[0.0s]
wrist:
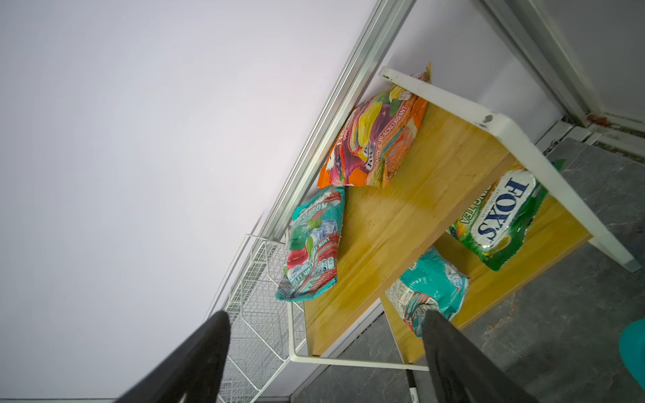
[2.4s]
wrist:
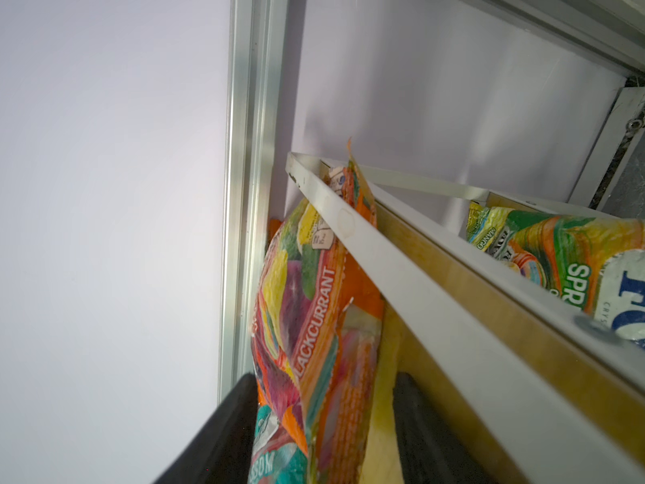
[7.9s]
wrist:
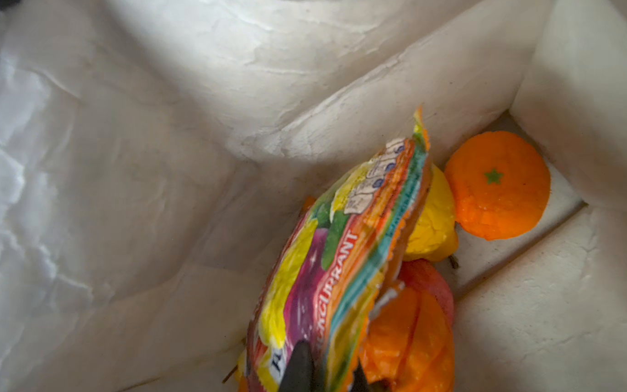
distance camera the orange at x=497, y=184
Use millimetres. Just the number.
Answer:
198
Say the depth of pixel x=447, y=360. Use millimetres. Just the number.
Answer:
145
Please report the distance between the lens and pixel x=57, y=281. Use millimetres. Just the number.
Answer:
107
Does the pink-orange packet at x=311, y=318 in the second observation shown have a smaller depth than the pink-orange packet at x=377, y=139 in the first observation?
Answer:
yes
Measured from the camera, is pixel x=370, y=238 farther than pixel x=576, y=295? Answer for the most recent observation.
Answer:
no
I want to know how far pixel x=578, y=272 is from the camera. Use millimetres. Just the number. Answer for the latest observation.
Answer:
191
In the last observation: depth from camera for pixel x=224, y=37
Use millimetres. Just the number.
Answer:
98
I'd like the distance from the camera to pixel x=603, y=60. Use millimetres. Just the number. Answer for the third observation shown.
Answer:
123
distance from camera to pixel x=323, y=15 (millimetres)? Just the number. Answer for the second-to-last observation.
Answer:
181
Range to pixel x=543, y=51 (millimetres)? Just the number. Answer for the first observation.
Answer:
328
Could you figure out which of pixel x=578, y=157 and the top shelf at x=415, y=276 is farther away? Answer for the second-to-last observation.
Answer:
pixel x=578, y=157
